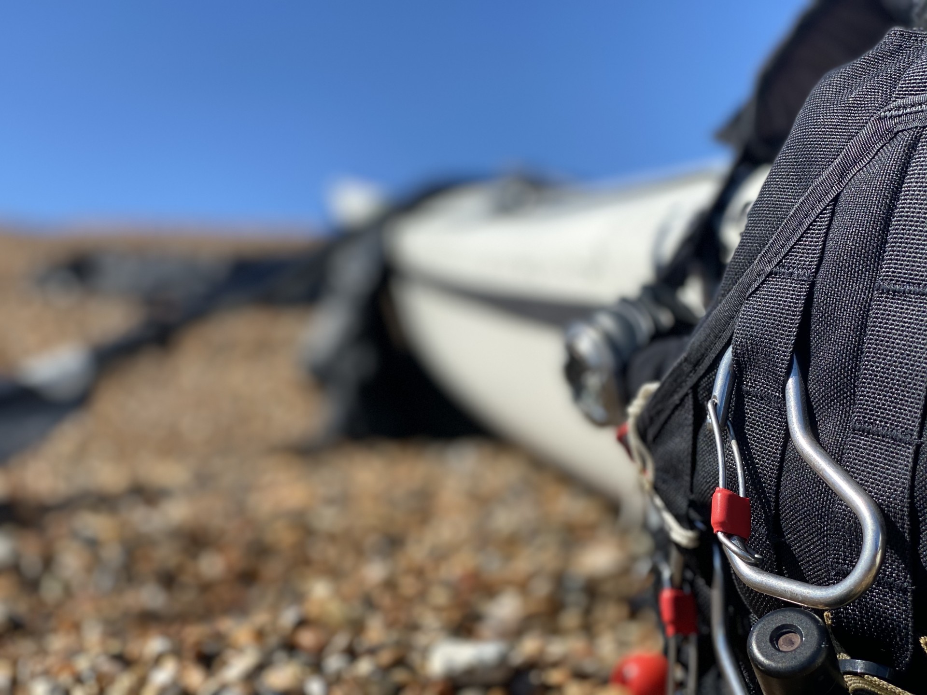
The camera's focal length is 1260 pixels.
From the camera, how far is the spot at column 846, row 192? 55.2 centimetres
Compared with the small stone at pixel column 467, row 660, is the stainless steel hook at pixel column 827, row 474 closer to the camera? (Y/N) Y
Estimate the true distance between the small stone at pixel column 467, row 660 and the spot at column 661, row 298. 25.9 centimetres
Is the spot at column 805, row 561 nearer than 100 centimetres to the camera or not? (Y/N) Y
